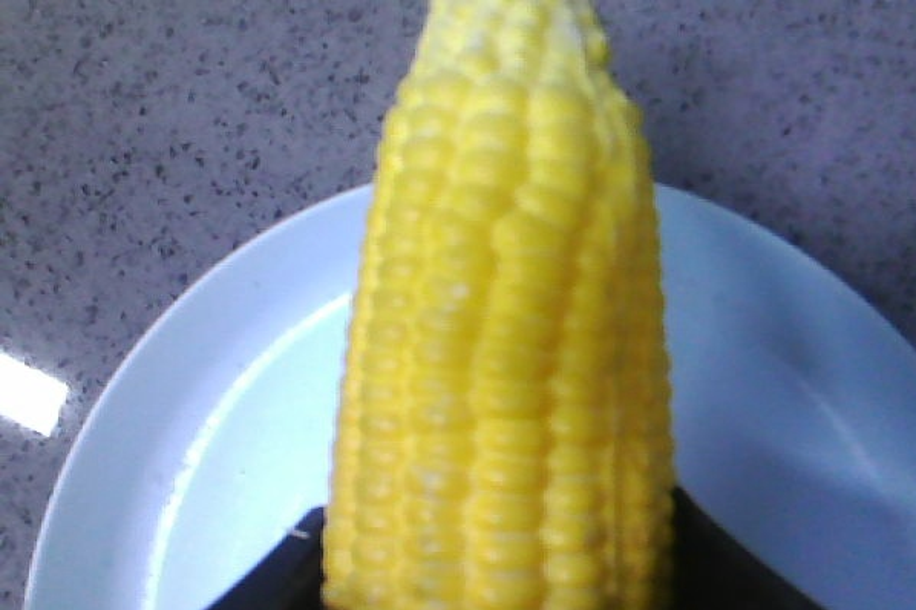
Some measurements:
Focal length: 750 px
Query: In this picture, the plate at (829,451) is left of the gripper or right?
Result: right
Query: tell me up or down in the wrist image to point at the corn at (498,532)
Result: up
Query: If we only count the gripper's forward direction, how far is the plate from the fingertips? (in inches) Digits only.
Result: 1.1
